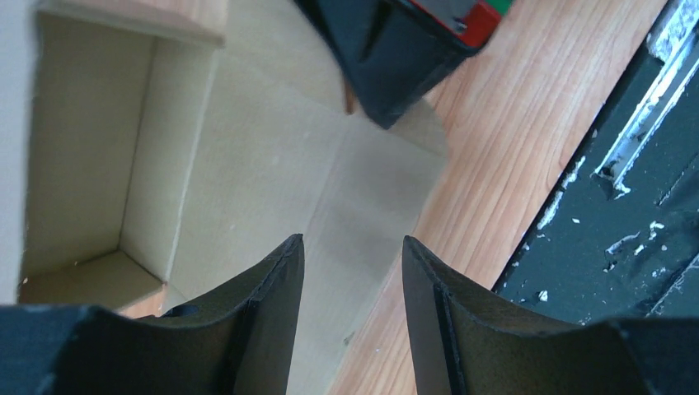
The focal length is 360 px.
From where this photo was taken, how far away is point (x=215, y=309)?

The depth is 0.073 meters.

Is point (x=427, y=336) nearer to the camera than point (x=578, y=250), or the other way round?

Pretty sure it's point (x=427, y=336).

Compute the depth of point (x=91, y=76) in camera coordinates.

About 0.196 meters from the camera.

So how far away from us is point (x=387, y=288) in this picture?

About 0.210 meters.

